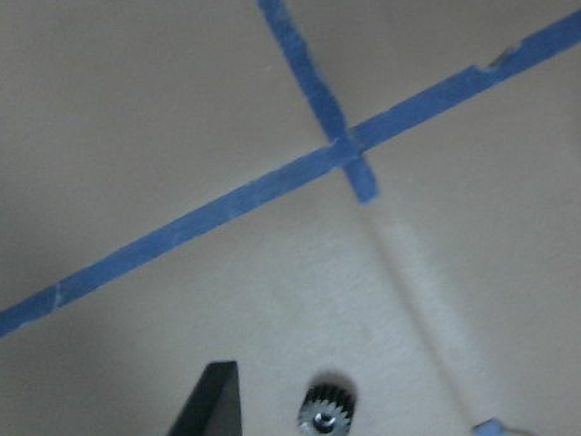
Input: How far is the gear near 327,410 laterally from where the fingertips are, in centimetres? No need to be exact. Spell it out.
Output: three centimetres to the left
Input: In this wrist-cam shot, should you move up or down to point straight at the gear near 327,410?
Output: down
